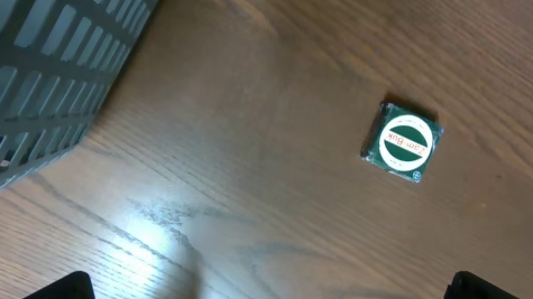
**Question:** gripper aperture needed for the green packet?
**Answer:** about 6.4 cm

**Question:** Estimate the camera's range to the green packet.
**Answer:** about 36.3 cm

